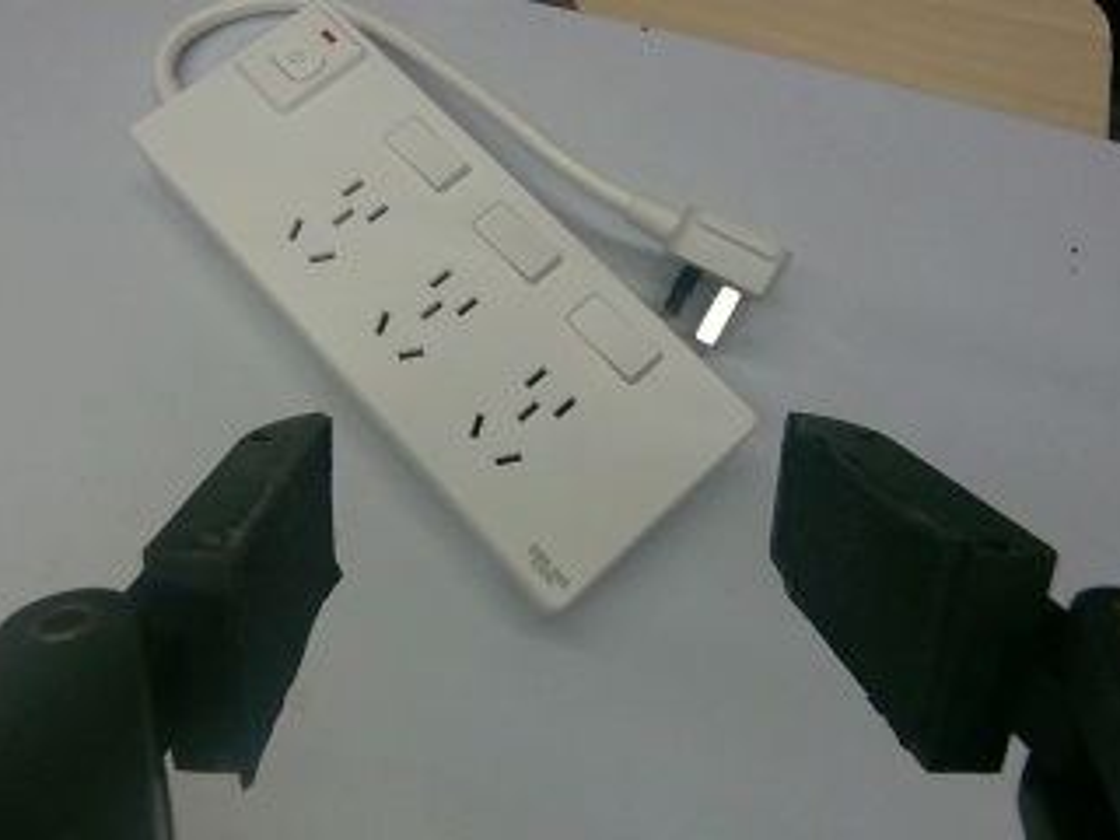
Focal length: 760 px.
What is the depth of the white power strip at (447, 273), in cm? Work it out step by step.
Real size ≈ 8.4 cm
Endpoints: (341, 376), (528, 197)
Apparent size = √((528 − 341)² + (376 − 197)²) = 259 px
Depth = focal length × real size / apparent size = 760 × 8.4 / 259 = 24.6 cm
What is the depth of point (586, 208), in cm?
27.2
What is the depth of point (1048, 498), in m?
0.244
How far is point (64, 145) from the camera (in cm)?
28.1
